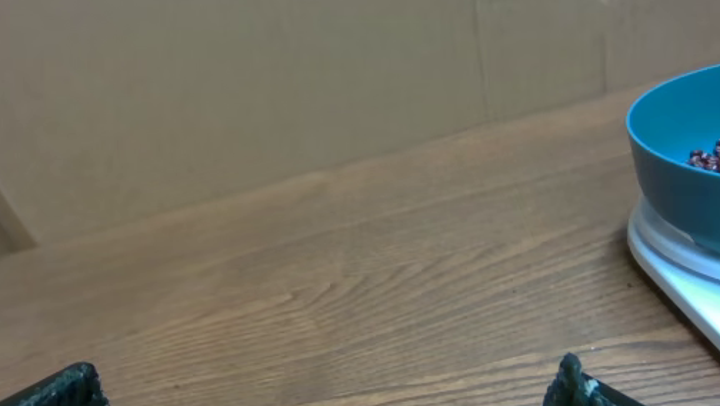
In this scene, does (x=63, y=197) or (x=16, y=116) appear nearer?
(x=16, y=116)

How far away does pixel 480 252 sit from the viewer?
1.282 feet

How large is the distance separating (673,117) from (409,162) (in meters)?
0.288

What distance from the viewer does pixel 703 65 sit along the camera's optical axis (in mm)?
600

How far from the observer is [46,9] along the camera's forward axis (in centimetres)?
51.9

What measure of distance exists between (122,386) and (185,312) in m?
0.085

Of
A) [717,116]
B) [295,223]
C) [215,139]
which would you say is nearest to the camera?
[717,116]

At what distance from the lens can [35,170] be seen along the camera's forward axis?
0.603 metres

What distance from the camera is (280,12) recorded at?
1.772 feet

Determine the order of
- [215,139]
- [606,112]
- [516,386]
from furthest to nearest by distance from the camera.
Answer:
[215,139] → [606,112] → [516,386]

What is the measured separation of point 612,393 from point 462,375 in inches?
8.77

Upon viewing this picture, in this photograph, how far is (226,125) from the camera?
1.949 feet

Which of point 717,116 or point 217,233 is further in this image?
point 217,233

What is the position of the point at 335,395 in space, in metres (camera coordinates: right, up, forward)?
(-0.016, -0.126, 0.298)

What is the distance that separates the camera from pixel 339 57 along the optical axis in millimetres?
567

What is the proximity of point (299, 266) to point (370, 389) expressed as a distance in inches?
6.62

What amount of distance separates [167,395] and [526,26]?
541 mm

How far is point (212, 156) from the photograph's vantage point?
0.611 m

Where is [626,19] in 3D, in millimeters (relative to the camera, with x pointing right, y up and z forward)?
(311, 214, 570)

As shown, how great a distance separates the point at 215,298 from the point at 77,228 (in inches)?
13.86

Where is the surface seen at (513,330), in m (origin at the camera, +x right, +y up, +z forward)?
(0.101, -0.085, 0.310)

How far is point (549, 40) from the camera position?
57.5 centimetres

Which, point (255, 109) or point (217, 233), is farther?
point (255, 109)
